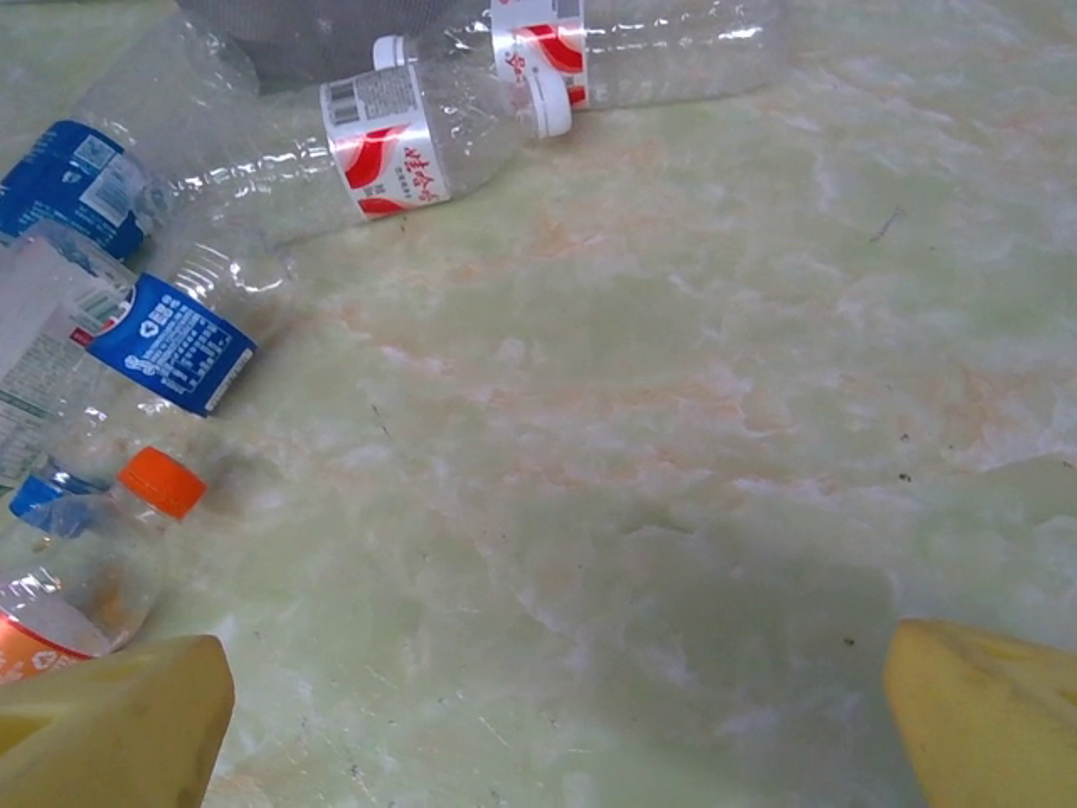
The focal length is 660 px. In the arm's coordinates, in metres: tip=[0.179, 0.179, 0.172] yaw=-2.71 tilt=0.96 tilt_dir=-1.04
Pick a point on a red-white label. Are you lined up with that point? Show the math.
Red-white label: pixel (372, 110)
Going straight down, the gripper lands at: (617, 730)
Gap right in the image ≈ -0.097 m
Gap up in the image ≈ 0.268 m
Image right, in the arm's axes = (cos(yaw), sin(yaw)) = (cos(-2.71), sin(-2.71)) = (-0.908, -0.418)
Image up, in the arm's axes = (-sin(yaw), cos(yaw)) = (0.418, -0.908)
Move = gap right · image right + gap up · image up = -0.097 · (-0.908, -0.418) + 0.268 · (0.418, -0.908) = (0.200, -0.203) m
Goal = tip + move = (0.179, 0.179) + (0.200, -0.203) = (0.379, -0.024) m
Distance to move = √(0.200² + (-0.203)²) = 0.285 m
Lined up (within 0.02 m)? 0.285 ≥ 0.02, so no
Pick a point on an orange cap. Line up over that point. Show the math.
Orange cap: pixel (152, 475)
Going straight down, the gripper lands at: (617, 730)
Gap right in the image ≈ -0.174 m
Gap up in the image ≈ 0.090 m
Image right, in the arm's axes = (cos(yaw), sin(yaw)) = (cos(-2.71), sin(-2.71)) = (-0.908, -0.418)
Image up, in the arm's axes = (-sin(yaw), cos(yaw)) = (0.418, -0.908)
Move = gap right · image right + gap up · image up = -0.174 · (-0.908, -0.418) + 0.090 · (0.418, -0.908) = (0.196, -0.009) m
Goal = tip + move = (0.179, 0.179) + (0.196, -0.009) = (0.375, 0.170) m
Distance to move = √(0.196² + (-0.009)²) = 0.196 m
Lined up already (within 0.02 m)? 0.196 ≥ 0.02, so no
